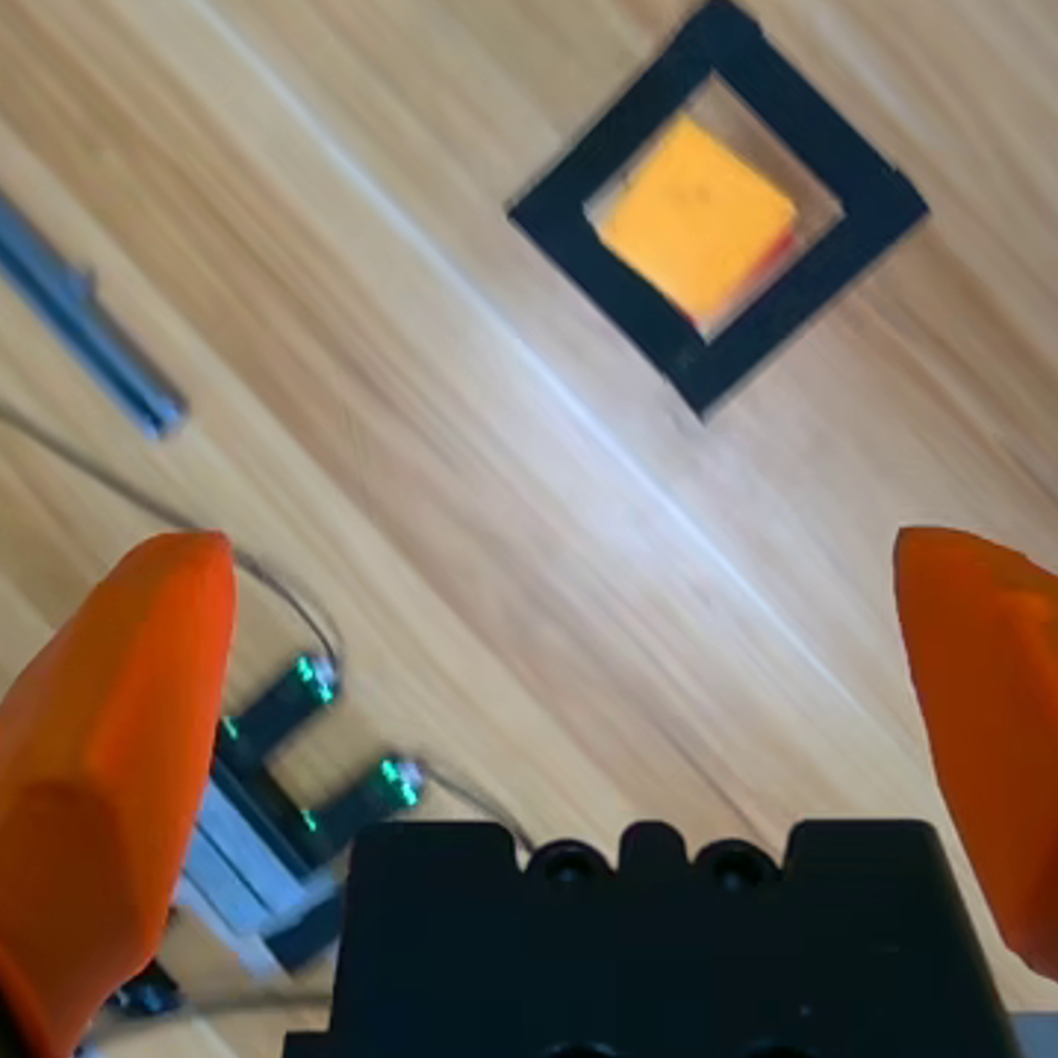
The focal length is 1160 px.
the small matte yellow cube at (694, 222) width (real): 4 centimeters
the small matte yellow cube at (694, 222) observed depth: 32 centimeters
